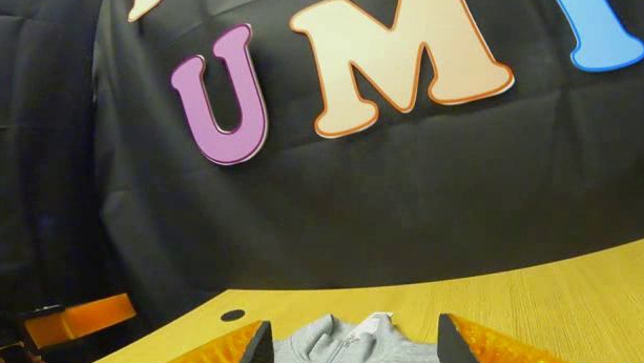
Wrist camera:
Out of the spot at (239,338) and the spot at (290,148), which is closer in?
Looks like the spot at (239,338).
Is the spot at (277,305) nearer the camera than the spot at (531,74), or is it the reverse?
The spot at (531,74), by the look of it.
what is distance of the spot at (125,205) to the camera
(Unit: inches)
Somewhere near 36.0 inches.
How far does the camera sit from the spot at (557,177)? (Unit: inches)
Maybe 19.0 inches.
From the camera, how far is the spot at (590,120)? (Unit: inches)
Roughly 17.2 inches.
